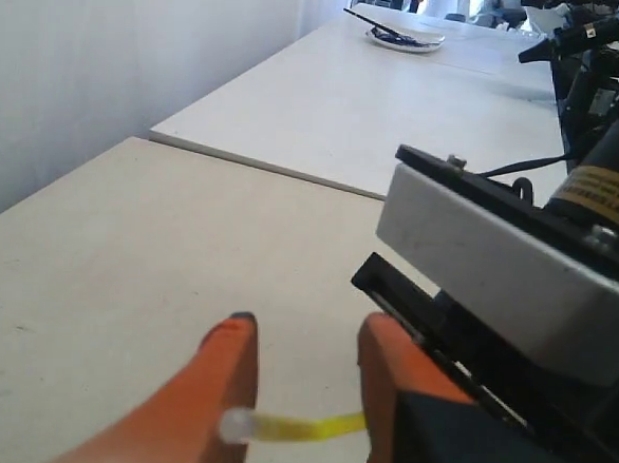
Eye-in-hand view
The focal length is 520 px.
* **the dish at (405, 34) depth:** 155.2 centimetres
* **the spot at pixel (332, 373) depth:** 53.0 centimetres
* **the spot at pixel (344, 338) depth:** 56.9 centimetres
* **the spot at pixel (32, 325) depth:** 54.7 centimetres
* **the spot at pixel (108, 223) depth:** 70.3 centimetres
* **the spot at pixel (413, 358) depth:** 9.5 centimetres
